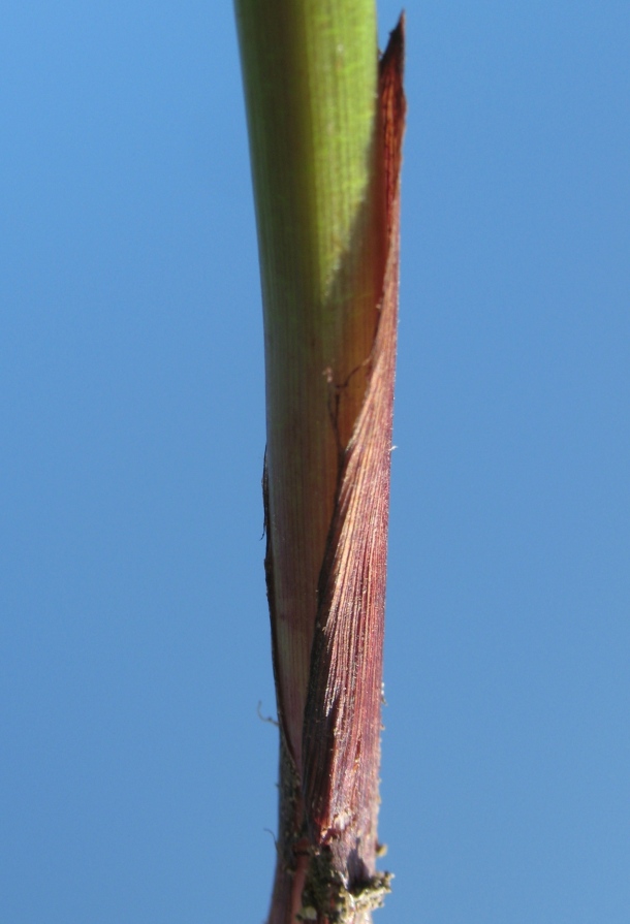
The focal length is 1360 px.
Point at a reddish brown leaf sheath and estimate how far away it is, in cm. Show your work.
Location: (358, 577)
Edges: (346, 887), (402, 20)
Apparent span = sqrt((402 - 346)**2 + (887 - 20)**2) = 869 px
Actual span ~ 3.2 cm
Depth = focal length * actual span / apparent span = 1360 * 3.2 / 869 = 5.0 cm
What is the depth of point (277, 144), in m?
0.04
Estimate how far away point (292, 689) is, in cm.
5.3
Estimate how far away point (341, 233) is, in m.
0.04
